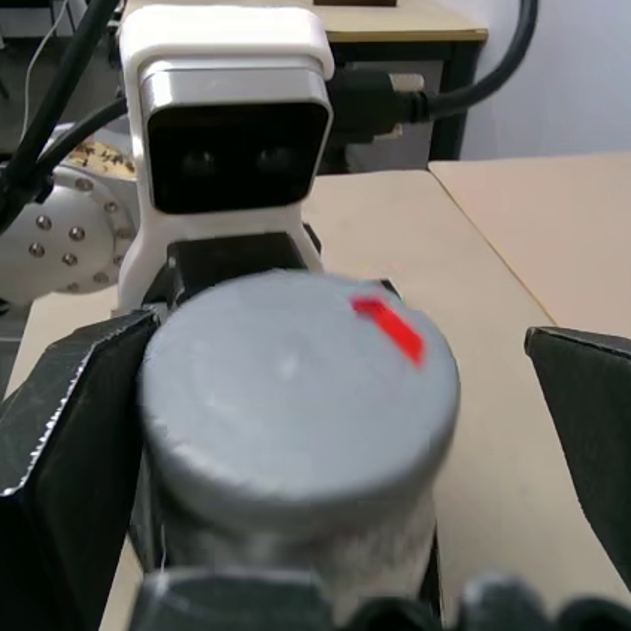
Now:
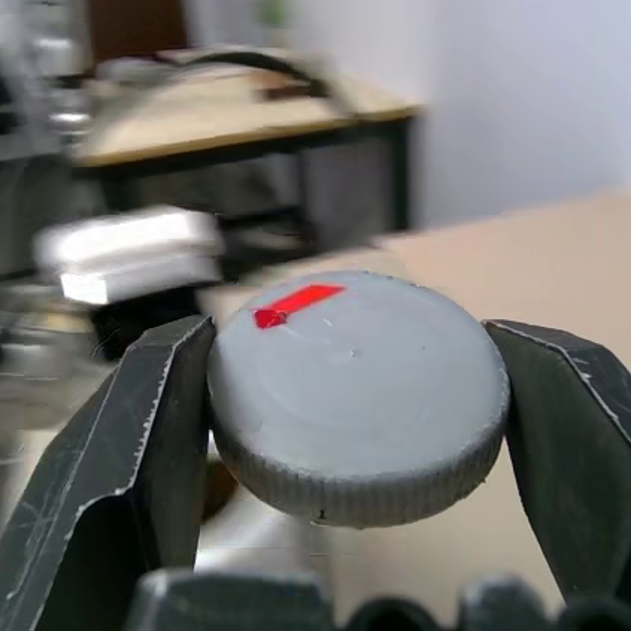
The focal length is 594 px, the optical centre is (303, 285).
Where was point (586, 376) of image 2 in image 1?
on the gripper
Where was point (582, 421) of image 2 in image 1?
on the gripper
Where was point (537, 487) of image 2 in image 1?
on the gripper
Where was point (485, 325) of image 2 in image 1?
on the gripper
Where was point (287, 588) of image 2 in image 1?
on the gripper
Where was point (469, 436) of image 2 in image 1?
on the gripper
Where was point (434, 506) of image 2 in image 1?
on the gripper
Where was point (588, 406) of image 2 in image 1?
on the gripper
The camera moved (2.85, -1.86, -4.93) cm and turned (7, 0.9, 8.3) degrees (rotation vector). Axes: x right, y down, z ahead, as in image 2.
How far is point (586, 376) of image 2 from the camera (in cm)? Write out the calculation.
In image 1: it moves with the camera, so can't triangulate
Depth by eye ≈ 7.3 cm
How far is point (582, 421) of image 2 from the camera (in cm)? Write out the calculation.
In image 1: it moves with the camera, so can't triangulate
Depth by eye ≈ 7.2 cm
